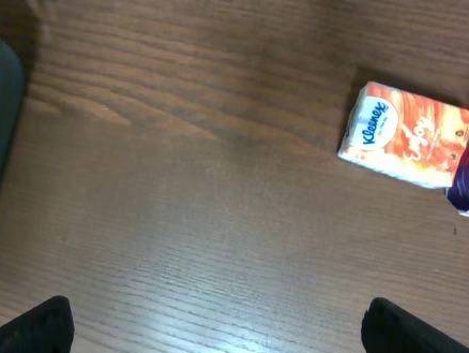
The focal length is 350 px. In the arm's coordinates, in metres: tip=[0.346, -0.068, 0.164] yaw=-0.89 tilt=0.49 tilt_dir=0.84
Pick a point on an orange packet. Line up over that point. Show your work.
Orange packet: at (407, 135)
Going straight down, the gripper lands at: (231, 243)
Offset right in the picture ≈ 0.116 m
Offset up in the picture ≈ 0.078 m
Picture right, in the arm's axes = (cos(yaw), sin(yaw)) = (cos(-0.89), sin(-0.89)) = (0.629, -0.777)
Picture up, in the arm's axes = (-sin(yaw), cos(yaw)) = (0.777, 0.629)
Move = offset right × picture right + offset up × picture up = 0.116 × (0.629, -0.777) + 0.078 × (0.777, 0.629) = (0.134, -0.041) m
Goal = tip + move = (0.346, -0.068) + (0.134, -0.041) = (0.480, -0.109) m
Length of the move = √(0.134² + (-0.041)²) = 0.140 m
Already lined up (within 0.02 m)? 0.140 ≥ 0.02, so no
